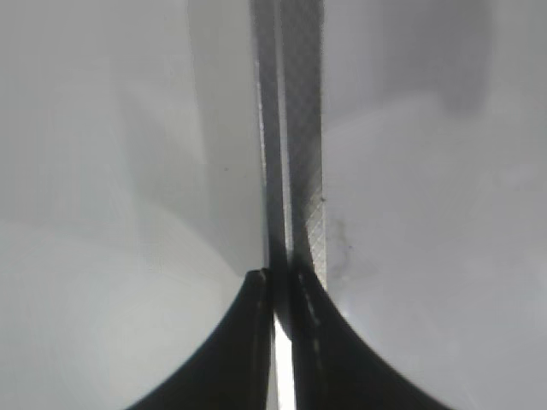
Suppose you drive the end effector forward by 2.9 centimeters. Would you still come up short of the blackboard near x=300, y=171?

No

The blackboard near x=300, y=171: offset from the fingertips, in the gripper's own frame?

Right 0.5 centimeters, then up 3.4 centimeters, then forward 1.5 centimeters

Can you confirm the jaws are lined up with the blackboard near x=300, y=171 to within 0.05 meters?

Yes

